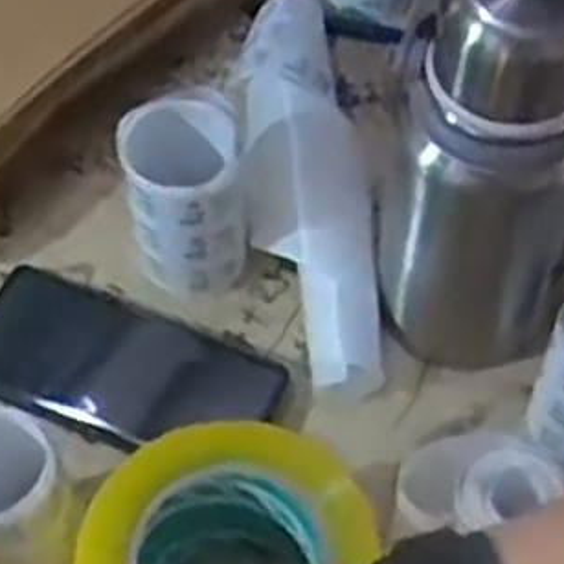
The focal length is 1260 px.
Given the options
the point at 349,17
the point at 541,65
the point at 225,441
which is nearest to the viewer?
the point at 541,65

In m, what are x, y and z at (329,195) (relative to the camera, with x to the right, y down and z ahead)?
(0.027, -0.049, 0.725)

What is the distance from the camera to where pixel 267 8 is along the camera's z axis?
2.695ft

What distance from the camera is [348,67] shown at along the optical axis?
0.82m

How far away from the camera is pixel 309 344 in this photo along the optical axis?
2.267 ft

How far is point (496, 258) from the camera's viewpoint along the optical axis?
62.7 cm

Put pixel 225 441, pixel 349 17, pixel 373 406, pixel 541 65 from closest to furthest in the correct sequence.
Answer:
1. pixel 541 65
2. pixel 225 441
3. pixel 373 406
4. pixel 349 17

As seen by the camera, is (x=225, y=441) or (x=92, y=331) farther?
(x=92, y=331)

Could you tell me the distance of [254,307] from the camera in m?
0.72

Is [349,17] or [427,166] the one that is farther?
[349,17]

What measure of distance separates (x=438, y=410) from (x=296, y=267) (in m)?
0.11

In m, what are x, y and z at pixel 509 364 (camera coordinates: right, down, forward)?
(0.129, 0.047, 0.708)

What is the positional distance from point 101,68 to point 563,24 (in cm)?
36.5

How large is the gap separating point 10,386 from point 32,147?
6.38 inches

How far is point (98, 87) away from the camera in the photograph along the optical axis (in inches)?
31.11

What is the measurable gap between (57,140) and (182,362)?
0.17 m

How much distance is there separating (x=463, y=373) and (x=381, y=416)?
5.7 cm

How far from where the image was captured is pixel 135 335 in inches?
27.52

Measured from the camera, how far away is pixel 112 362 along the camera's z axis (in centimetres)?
68.9

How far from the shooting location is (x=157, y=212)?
66.1 centimetres

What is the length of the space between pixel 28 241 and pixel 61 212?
0.089 feet

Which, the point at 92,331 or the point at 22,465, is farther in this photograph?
the point at 92,331

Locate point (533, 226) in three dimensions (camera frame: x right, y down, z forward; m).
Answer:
(0.122, -0.027, 0.603)
